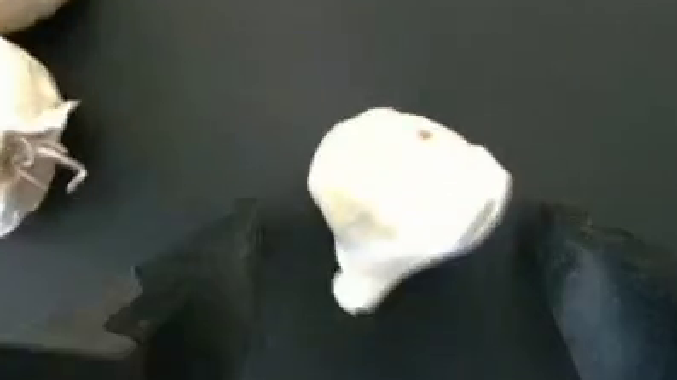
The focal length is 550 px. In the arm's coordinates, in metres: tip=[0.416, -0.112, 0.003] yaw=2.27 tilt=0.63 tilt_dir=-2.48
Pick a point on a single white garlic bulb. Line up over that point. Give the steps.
Single white garlic bulb: at (403, 217)
Where the gripper would land: (403, 225)
Offset right in the picture ≈ -0.002 m
Offset up in the picture ≈ -0.001 m
Picture right, in the arm's axes = (cos(yaw), sin(yaw)) = (cos(2.27), sin(2.27)) = (-0.644, 0.765)
Picture up, in the arm's axes = (-sin(yaw), cos(yaw)) = (-0.765, -0.644)
Move = offset right × picture right + offset up × picture up = -0.002 × (-0.644, 0.765) + (-0.001) × (-0.765, -0.644) = (0.002, -0.001) m
New position = tip + move = (0.416, -0.112) + (0.002, -0.001) = (0.418, -0.113) m
Distance to move = √(0.002² + (-0.001)²) = 0.002 m
Lined up before moving (within 0.02 m)? 0.002 < 0.02, so yes
